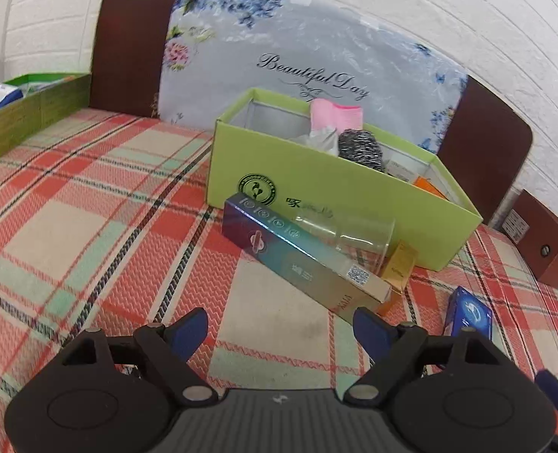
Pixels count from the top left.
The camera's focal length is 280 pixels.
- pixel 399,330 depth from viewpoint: 9.8 cm.
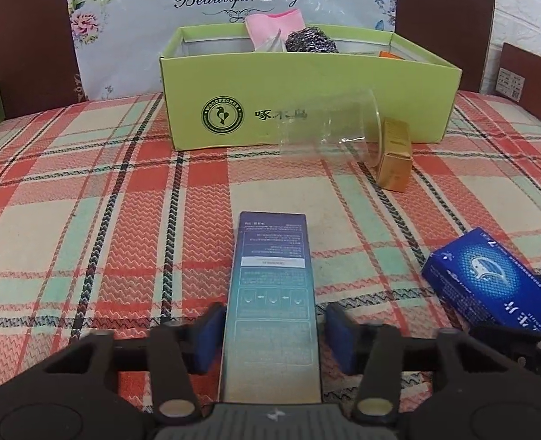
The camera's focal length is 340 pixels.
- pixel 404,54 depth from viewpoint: 36.0 cm.
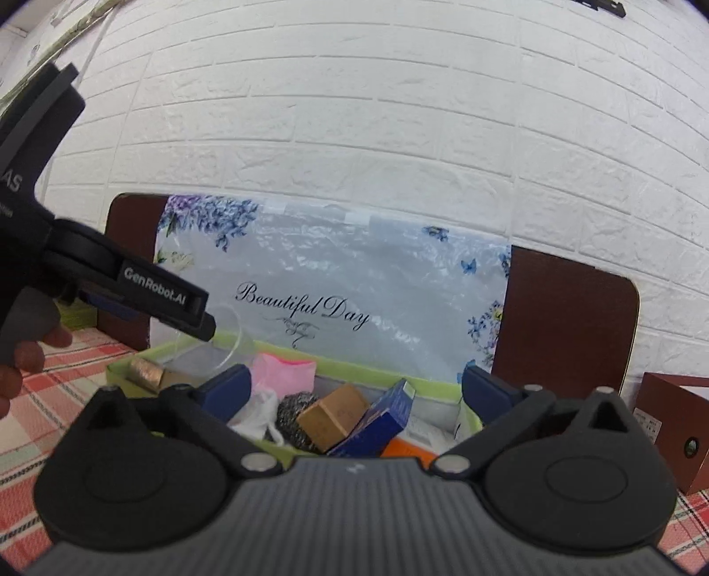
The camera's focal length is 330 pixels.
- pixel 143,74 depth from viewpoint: 47.1 cm.
